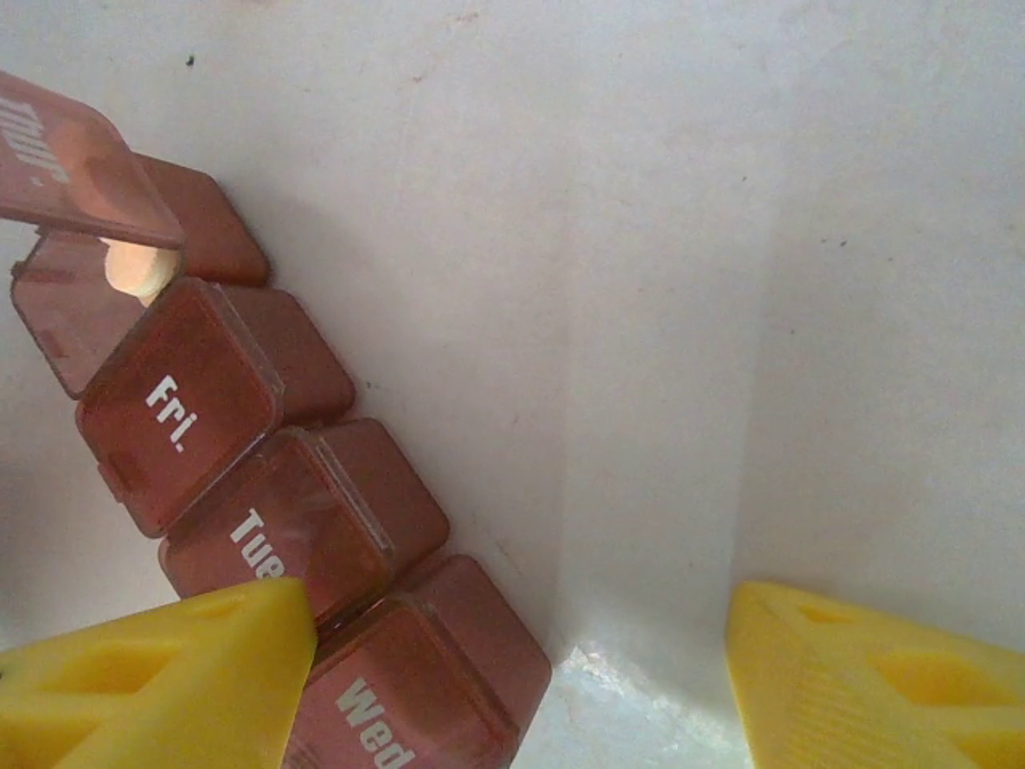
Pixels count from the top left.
- So how long's the pale pill? Reply in plain English.
- End to end, the pale pill spans about 1.1 cm.
- How far from the camera would you say the containers is? Reply in plain English.
- The containers has a depth from the camera of 9.0 cm.
